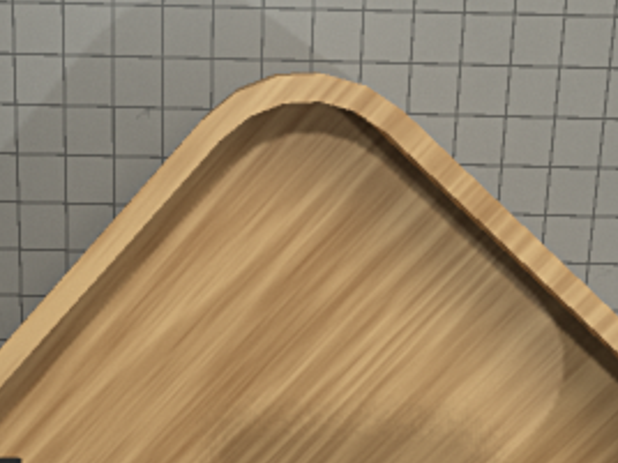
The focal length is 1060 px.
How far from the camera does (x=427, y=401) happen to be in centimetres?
26.6

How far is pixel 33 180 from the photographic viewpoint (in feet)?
0.84

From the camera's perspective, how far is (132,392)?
262 millimetres

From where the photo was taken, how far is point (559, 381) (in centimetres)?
26.7

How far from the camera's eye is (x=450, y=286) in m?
0.26

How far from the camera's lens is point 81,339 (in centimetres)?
25.9
